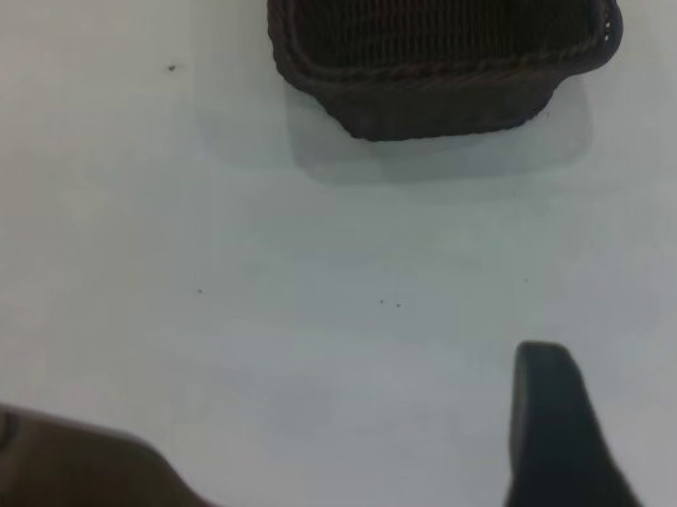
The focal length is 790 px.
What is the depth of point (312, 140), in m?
0.53
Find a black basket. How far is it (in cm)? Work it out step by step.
Pixel: (442, 100)
Edge pixels: (267, 13), (620, 13)
Apparent size = 620 − 267 = 353 px
Physical size ≈ 19.6 cm
Distance = focal length × physical size ÷ apparent size = 790 × 19.6 ÷ 353 = 43.9 cm
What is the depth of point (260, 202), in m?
0.50
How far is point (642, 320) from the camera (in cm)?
46.4
